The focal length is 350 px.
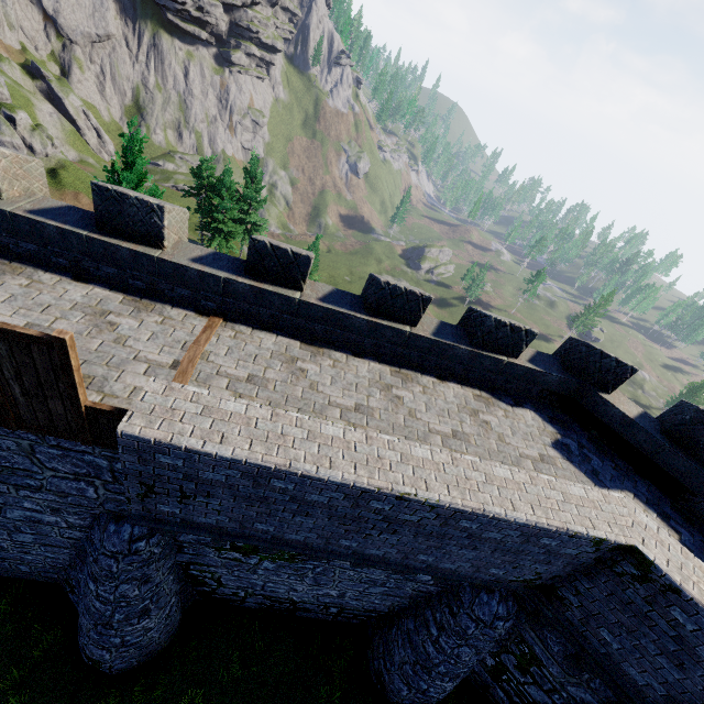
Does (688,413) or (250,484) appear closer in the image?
(250,484)

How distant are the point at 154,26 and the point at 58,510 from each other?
3418 inches

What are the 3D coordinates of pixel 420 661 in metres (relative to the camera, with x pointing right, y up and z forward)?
(1.78, -8.00, 9.09)

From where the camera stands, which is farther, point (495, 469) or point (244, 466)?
point (495, 469)

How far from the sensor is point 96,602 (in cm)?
746

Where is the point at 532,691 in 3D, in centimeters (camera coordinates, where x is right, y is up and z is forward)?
(454, -852, 884)

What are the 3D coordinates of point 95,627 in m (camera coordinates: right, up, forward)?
(-5.69, -6.10, 7.79)

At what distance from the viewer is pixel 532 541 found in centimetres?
591

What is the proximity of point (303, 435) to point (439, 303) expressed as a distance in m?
75.7

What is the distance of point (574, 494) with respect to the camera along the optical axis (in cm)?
624

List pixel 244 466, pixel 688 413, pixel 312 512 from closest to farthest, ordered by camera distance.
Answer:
pixel 244 466
pixel 312 512
pixel 688 413

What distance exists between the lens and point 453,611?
28.2 feet

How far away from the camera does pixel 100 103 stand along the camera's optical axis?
2392 inches

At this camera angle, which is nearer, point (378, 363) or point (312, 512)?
point (312, 512)

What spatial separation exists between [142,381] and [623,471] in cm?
1117

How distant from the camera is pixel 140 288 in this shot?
7688 mm

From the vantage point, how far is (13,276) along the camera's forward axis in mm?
6922

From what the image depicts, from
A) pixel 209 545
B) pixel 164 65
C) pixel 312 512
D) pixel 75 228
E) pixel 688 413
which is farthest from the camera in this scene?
pixel 164 65

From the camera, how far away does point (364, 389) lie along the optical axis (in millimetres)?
7895

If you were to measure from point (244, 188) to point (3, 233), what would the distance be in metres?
39.3

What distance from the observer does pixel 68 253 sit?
720cm

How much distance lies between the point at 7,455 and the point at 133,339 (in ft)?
8.59

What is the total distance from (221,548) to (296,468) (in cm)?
469
